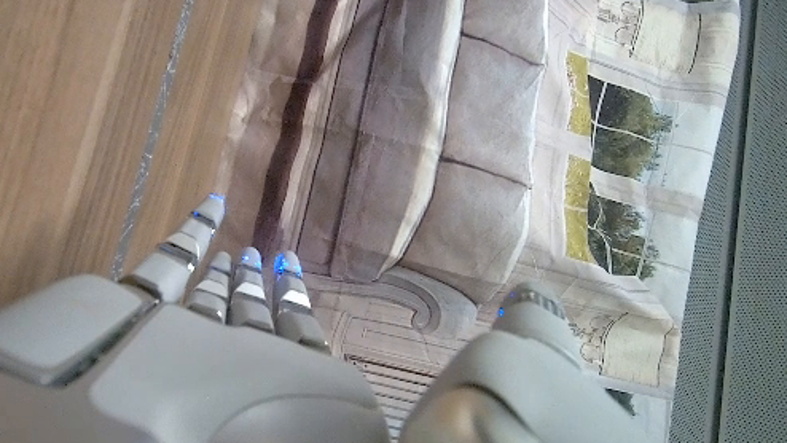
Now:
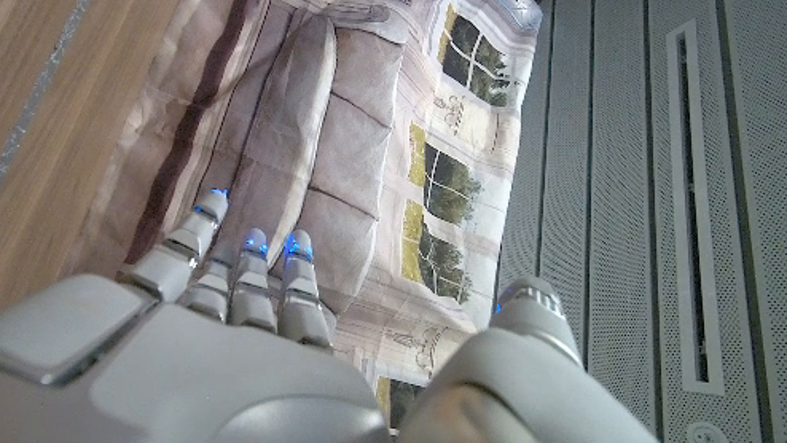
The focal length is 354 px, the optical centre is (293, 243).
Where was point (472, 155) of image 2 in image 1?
[657, 80]
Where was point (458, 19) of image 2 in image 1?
out of view
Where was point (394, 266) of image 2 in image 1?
[555, 245]
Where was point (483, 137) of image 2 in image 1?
[675, 52]
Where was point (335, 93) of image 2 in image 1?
[466, 33]
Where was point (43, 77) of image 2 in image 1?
[162, 92]
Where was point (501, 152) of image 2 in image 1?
[705, 68]
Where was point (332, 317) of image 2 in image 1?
[472, 308]
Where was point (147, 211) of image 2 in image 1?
[263, 207]
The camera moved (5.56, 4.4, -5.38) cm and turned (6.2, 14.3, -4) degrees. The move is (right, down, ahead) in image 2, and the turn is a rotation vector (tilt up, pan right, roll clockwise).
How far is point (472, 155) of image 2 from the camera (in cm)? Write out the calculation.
Match in image 1: (657, 80)
Lens distortion: small, but non-square pixels can throw off triangulation
Depth by eye ≈ 84.8 cm
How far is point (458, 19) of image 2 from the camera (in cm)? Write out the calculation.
Match in image 1: out of view, so can't triangulate
Depth by eye ≈ 88.8 cm
